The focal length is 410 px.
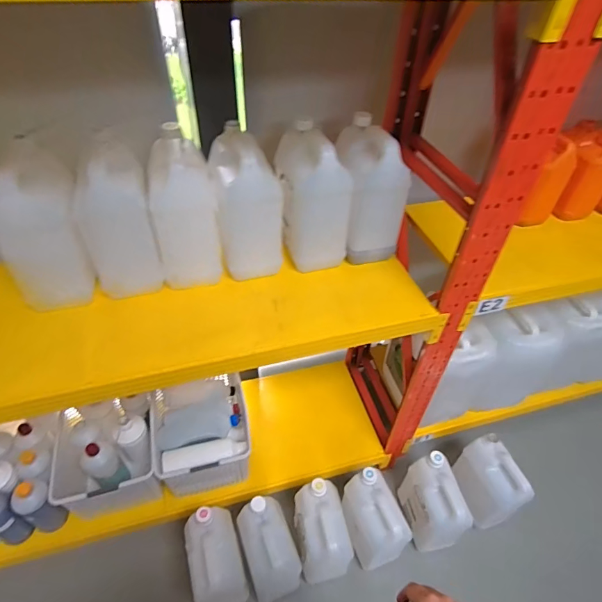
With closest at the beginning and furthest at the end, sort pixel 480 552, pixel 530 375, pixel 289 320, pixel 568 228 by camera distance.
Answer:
1. pixel 289 320
2. pixel 568 228
3. pixel 480 552
4. pixel 530 375

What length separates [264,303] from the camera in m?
0.88

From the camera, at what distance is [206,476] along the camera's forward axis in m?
1.13

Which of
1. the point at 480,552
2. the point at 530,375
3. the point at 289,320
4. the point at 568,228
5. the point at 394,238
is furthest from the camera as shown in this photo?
the point at 530,375

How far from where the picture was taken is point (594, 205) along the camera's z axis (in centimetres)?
115.0

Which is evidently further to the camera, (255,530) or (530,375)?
(530,375)

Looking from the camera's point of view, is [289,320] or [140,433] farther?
[140,433]

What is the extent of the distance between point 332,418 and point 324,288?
711 mm

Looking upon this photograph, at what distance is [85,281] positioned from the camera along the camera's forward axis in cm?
85.1

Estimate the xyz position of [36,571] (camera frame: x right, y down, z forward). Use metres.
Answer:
(-0.798, 0.815, 1.236)

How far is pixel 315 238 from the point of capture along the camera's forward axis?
3.018 feet

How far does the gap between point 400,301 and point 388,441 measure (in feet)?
1.98

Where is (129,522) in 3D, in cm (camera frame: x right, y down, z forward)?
(-55.0, 71.1, 131.2)

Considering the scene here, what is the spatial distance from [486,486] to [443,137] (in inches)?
43.08

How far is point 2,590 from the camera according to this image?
1203 millimetres

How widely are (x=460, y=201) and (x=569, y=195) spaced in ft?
1.54

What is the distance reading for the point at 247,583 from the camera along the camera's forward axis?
113.7 centimetres

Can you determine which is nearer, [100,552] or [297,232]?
[297,232]

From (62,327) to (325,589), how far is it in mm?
1119

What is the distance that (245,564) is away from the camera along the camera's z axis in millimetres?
1105

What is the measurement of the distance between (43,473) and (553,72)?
1.40 m

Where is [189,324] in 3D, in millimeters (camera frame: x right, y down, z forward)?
(-233, 50, 853)

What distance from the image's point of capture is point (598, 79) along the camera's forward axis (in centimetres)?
134.2
